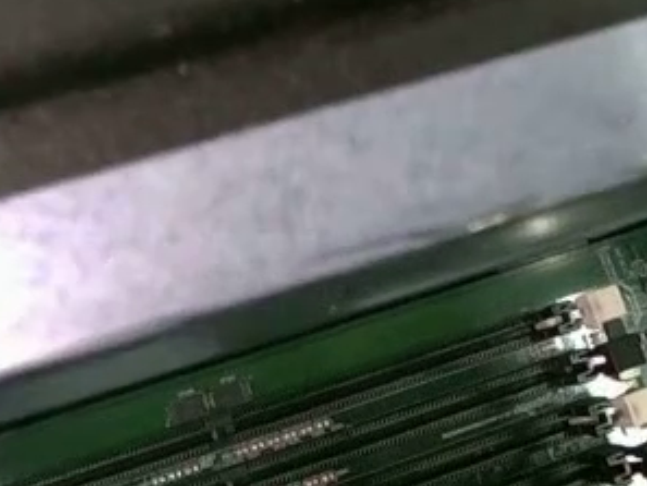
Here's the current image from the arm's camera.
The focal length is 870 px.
[request] Tell me how far it is between the point at (49, 439) and the point at (171, 367). Report lengths in millimeters. Number only.
[reply] 28
[request] What's the extra depth of the point at (49, 439) beyond the point at (382, 234) (millimeters)? Number only.
[reply] 141
[request] Estimate the distance that separates the point at (412, 323) and the point at (155, 432). Report lengths in millimeters. Number only.
[reply] 56
[request] Find the depth of the point at (319, 373). Report lengths in millimeters. Number only.
[reply] 179
[request] What is the distance between the point at (382, 234) and the point at (319, 373), measured point to point (millimeters)? Number only.
[reply] 147
[request] Give me the depth of the point at (51, 410). Report lengths in millimeters. Number only.
[reply] 176
[request] What distance separates the point at (171, 367) from the camera (millimeters)? Number only.
[reply] 174
[request] From the camera's point of view, is the point at (155, 432) more than 290 mm away? Write 1 for yes and 0 for no.
[reply] 0
